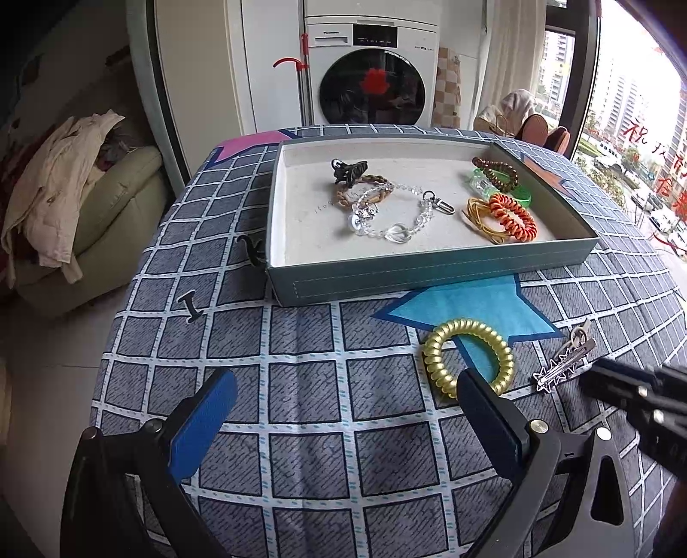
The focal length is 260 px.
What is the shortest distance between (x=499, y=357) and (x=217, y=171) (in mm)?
372

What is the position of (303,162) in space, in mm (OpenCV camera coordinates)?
(-50, -154, 281)

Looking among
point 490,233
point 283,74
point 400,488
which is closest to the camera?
point 400,488

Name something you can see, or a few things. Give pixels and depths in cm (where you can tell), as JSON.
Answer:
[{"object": "tray", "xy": [430, 275], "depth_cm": 15.8}, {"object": "gold spiral hair tie", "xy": [468, 356]}]

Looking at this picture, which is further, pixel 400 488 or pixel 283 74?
pixel 283 74

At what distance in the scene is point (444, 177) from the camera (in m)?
0.26

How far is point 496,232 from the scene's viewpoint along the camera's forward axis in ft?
0.64

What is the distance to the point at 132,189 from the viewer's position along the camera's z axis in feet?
1.90

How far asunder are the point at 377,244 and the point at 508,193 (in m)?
0.20

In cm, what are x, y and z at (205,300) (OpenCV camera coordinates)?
(-10.0, 0.5, 16.9)

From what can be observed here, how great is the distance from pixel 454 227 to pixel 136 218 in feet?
2.96

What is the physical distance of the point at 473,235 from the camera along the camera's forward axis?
0.655 ft

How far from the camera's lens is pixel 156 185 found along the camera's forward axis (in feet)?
2.56

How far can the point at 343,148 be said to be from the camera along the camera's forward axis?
27.8 centimetres

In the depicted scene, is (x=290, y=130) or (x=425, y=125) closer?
(x=290, y=130)

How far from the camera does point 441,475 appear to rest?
9.9 cm

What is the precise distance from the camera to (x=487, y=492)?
0.294 feet
